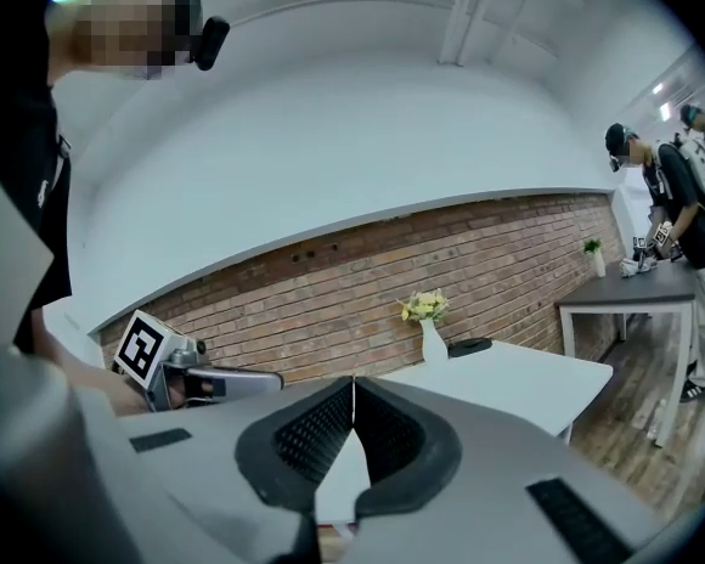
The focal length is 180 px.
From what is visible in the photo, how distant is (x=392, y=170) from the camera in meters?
0.73

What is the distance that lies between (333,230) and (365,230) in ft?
0.52

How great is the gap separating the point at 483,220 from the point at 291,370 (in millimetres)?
1227

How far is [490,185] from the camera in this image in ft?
2.33

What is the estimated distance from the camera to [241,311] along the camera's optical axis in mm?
824

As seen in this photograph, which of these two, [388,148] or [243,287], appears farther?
[243,287]

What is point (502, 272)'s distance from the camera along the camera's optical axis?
31.20 inches

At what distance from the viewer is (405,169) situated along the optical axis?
2.407ft

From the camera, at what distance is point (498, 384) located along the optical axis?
1.299 ft

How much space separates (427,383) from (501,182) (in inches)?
39.55

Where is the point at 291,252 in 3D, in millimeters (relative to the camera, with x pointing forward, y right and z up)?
(849, -293, 142)

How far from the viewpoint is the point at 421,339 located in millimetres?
772

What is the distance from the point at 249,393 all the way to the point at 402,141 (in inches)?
41.77

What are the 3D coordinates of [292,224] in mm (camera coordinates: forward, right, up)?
(721, -248, 238)

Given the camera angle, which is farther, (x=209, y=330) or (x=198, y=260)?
(x=209, y=330)

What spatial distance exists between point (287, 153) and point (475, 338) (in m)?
1.22

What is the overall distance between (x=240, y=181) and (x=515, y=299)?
1525 mm

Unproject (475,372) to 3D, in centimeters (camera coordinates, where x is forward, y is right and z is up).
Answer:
(51.1, 41.5, -30.6)

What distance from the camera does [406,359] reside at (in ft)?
2.51

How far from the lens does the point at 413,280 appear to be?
2.654 ft
